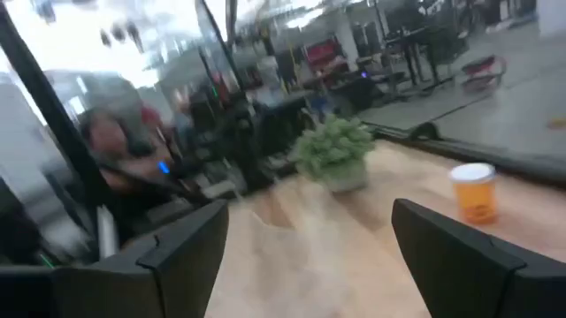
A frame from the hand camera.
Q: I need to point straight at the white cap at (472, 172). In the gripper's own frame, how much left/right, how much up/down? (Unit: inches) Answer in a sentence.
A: It's 8.8 inches right and 3.2 inches down in the gripper's frame.
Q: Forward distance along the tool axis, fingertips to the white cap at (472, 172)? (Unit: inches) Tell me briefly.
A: Estimated 9.1 inches.
